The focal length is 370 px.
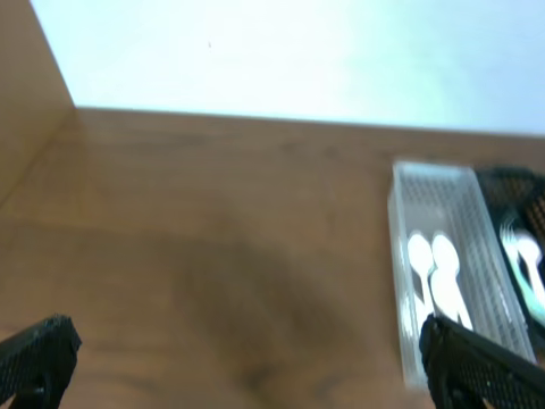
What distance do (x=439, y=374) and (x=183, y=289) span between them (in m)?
0.514

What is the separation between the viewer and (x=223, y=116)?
85.4 cm

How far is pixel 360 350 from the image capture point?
1.684ft

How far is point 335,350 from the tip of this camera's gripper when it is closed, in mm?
458

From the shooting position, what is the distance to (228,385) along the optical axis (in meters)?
0.474

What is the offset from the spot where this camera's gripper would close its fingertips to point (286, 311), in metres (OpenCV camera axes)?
(0.028, 0.124, 0.450)

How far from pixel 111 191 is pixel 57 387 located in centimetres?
66.5

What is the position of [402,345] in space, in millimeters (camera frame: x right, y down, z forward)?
(176, 193, 516)

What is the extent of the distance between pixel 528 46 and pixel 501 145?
199mm

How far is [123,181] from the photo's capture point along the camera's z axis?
27.96 inches

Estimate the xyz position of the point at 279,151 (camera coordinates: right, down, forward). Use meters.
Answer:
(0.014, -0.111, 0.777)

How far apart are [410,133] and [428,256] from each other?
331 mm

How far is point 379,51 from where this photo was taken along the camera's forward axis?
2.344 feet

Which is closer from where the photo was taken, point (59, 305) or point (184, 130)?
point (59, 305)

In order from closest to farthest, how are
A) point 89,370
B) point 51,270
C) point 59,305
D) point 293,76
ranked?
point 89,370
point 59,305
point 51,270
point 293,76

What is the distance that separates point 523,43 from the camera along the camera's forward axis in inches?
27.17

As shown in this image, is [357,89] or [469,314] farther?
[357,89]

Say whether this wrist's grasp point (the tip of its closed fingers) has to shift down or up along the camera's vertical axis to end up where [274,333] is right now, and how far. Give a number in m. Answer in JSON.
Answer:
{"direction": "down", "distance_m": 0.148}

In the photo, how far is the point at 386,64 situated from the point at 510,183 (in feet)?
1.013

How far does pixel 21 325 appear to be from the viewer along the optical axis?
511 mm

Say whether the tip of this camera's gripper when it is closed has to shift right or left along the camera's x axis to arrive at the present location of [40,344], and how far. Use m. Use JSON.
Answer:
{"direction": "left", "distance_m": 0.042}

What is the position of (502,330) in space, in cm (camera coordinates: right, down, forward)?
(28.6, 15.7, 47.9)

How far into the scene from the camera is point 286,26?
0.689 metres

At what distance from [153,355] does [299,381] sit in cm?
19.9

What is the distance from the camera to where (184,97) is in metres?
0.825

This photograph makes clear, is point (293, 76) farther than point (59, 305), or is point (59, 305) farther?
point (293, 76)

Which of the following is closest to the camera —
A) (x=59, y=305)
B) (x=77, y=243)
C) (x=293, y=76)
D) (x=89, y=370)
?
(x=89, y=370)
